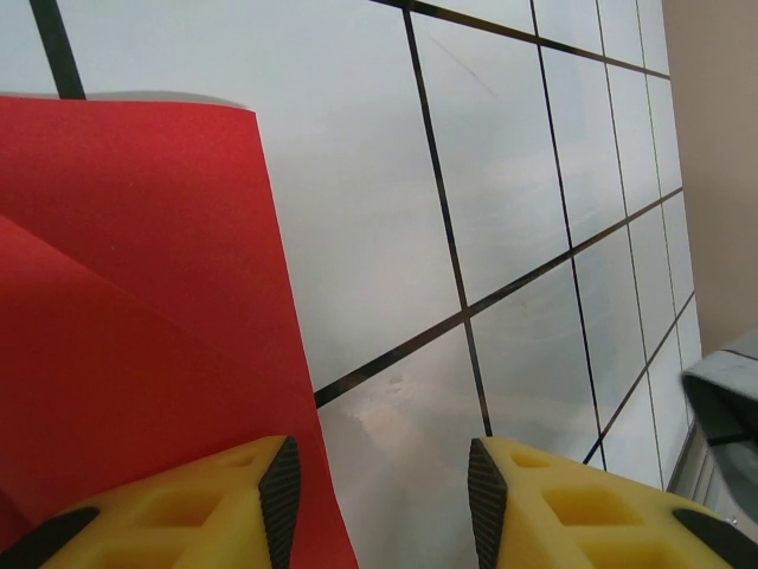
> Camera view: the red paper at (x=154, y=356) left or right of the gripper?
Looks like left.
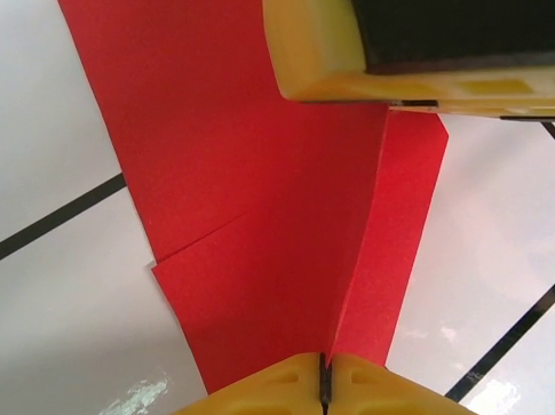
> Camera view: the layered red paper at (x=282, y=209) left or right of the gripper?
Looks like left.
